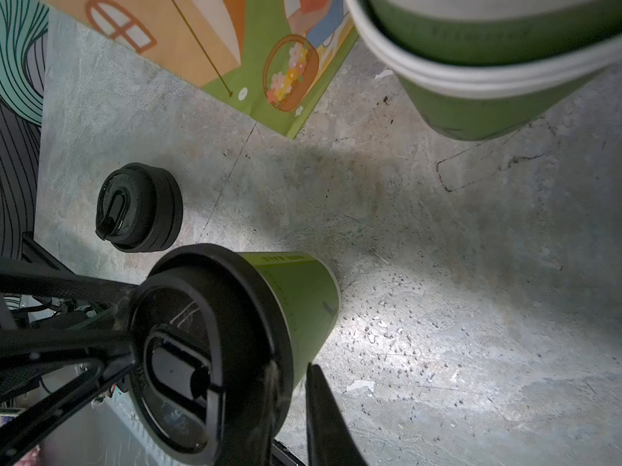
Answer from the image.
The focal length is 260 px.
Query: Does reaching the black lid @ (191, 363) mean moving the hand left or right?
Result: Left.
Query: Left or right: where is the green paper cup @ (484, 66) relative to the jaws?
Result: Right.
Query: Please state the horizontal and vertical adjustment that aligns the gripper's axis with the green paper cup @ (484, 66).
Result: Right 47 mm, up 93 mm.
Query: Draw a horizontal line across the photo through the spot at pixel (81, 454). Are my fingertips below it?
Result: No.
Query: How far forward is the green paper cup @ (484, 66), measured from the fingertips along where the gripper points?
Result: 10 mm.
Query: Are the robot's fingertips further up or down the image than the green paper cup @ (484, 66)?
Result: Down.
